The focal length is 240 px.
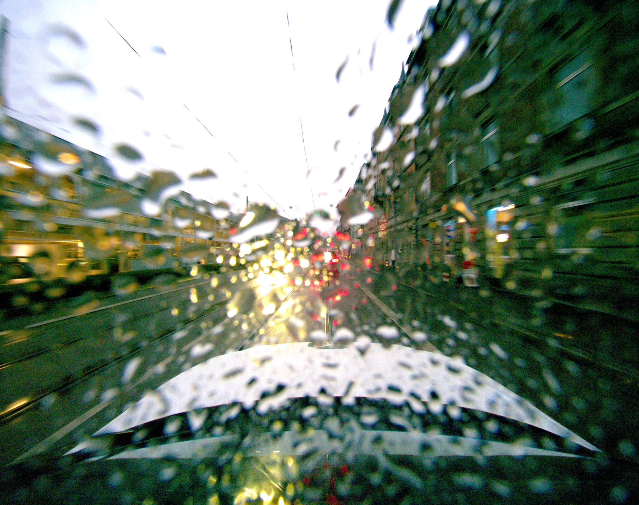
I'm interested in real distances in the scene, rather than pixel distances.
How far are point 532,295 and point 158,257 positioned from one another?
75.1 feet

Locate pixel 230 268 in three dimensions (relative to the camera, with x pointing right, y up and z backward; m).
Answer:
(-8.14, -1.45, -20.72)

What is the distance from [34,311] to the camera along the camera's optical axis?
6538 mm

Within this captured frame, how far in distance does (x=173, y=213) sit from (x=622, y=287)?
87.8ft

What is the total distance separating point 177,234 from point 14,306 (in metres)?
15.6

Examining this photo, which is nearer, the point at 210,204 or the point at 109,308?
the point at 109,308

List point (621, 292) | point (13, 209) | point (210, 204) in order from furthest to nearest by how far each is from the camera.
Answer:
point (210, 204), point (13, 209), point (621, 292)

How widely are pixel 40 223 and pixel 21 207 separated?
159cm

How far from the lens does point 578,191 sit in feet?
21.7

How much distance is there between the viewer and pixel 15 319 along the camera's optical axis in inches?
220

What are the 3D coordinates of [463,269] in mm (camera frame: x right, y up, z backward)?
(5729, -733, -9807)

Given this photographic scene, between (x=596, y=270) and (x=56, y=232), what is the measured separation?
21.9 meters

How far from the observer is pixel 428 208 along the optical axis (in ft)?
51.6

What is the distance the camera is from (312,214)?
713 inches

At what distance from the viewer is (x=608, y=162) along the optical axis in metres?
5.76

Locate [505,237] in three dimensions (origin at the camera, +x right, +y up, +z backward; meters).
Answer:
(7.63, 0.56, -10.05)

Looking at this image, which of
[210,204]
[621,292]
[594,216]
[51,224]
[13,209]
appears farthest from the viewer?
[210,204]

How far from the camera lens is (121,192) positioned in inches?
600

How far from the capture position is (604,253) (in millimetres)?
5754

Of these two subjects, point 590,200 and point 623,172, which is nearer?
point 623,172

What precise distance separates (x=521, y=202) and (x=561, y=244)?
1.80 metres

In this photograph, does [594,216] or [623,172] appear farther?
[594,216]

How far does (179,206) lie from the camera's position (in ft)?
69.9
